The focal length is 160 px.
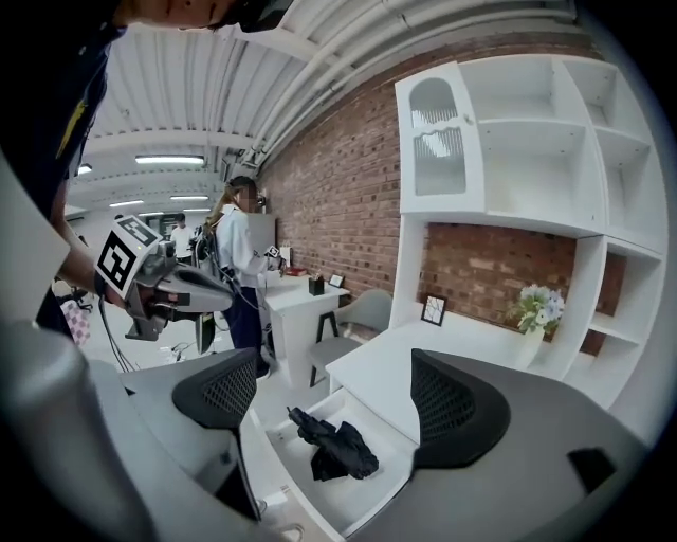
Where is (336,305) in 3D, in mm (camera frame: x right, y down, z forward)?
(13, 254, 1195)

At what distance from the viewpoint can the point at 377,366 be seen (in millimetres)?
461

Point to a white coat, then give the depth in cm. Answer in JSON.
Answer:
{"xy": [241, 257], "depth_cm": 89.2}

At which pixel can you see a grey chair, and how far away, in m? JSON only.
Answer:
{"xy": [359, 313], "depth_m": 1.111}

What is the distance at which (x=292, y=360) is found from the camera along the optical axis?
1.029 m

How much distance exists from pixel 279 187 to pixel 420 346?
97.63 inches

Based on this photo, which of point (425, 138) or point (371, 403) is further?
point (425, 138)

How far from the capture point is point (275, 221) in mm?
2288

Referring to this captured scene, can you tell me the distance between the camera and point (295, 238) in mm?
1887

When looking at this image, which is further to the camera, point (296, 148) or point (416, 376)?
point (296, 148)

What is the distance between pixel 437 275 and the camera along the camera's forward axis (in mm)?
762

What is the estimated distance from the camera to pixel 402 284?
2.147 feet

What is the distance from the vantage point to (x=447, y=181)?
0.416 meters

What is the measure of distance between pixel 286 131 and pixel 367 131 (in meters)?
1.200

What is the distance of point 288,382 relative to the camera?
1115 millimetres

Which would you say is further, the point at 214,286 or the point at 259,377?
the point at 259,377

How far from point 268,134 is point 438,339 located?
280.5 cm

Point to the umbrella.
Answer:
(333, 446)

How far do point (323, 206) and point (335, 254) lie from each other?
0.474 metres

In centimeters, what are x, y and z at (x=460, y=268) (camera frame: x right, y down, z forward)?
(61.5, -1.8, 66.6)
